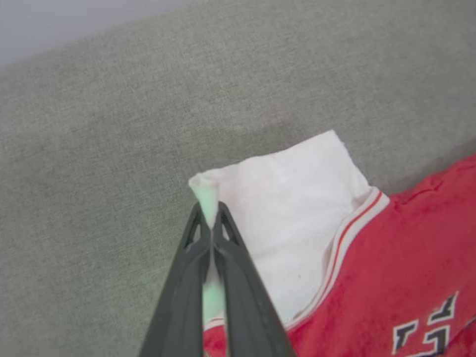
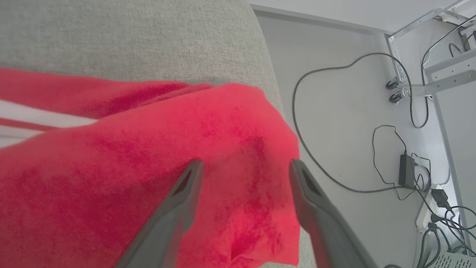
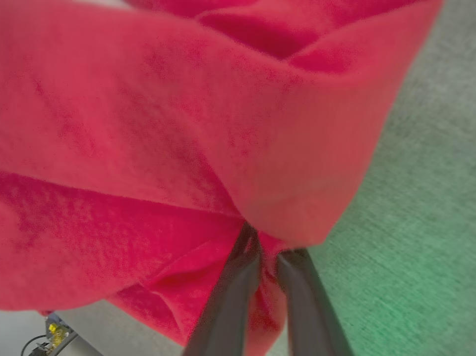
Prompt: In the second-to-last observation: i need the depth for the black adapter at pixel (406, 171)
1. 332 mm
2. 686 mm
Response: 2

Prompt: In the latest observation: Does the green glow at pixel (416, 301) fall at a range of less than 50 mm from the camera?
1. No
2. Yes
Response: 1

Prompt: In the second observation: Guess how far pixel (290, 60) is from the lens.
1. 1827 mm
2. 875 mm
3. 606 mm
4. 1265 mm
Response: 3

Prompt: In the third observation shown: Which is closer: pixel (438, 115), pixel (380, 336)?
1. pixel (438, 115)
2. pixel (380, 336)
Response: 1

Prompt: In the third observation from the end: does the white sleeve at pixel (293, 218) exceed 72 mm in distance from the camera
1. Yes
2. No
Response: 1

